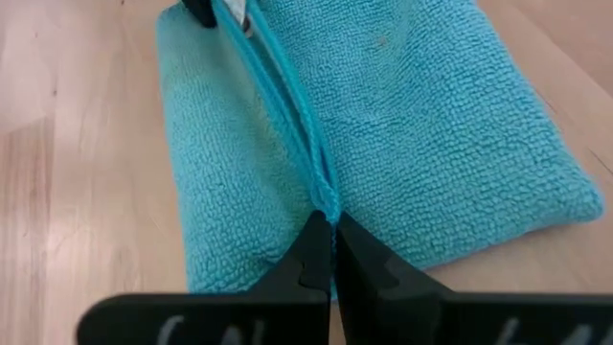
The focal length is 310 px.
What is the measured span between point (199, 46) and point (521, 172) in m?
0.136

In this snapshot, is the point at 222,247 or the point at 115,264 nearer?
the point at 222,247

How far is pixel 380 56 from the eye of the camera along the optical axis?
12.6 centimetres

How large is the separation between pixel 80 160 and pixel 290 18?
0.402ft

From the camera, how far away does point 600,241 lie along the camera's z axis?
90 mm

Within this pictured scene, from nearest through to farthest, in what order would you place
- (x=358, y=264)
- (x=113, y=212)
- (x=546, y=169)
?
(x=358, y=264) → (x=546, y=169) → (x=113, y=212)

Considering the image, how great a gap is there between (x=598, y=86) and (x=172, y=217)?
0.161m

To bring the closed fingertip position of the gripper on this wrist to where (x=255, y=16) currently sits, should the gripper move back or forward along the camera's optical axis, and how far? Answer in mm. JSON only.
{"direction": "forward", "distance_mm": 24}

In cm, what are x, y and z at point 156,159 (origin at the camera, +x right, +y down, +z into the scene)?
(-6.7, -0.6, 14.0)

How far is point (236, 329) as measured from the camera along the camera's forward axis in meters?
0.036

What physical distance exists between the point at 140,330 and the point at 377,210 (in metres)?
0.078

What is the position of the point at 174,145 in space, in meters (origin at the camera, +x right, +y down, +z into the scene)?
(-0.052, -0.011, 0.123)

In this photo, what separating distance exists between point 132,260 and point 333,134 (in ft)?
0.312

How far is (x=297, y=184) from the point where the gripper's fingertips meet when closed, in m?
0.020

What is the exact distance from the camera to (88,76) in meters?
0.174

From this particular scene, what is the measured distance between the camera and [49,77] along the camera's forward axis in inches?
7.18

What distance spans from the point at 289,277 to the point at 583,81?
12.0cm

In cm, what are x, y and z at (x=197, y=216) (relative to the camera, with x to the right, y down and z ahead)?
(-3.7, 1.5, 10.7)

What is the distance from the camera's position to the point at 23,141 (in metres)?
0.166

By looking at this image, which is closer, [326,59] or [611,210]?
[611,210]

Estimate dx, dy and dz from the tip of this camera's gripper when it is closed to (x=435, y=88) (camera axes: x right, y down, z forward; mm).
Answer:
(36, -48, 1)

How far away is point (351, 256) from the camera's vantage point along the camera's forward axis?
7.3 centimetres

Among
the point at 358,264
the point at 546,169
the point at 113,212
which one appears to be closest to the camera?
the point at 358,264

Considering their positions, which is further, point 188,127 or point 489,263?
point 188,127

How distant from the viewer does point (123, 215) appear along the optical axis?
0.440ft

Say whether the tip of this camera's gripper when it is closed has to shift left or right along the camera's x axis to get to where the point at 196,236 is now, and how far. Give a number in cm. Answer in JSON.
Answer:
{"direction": "left", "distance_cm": 4.7}

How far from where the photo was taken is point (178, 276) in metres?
0.118
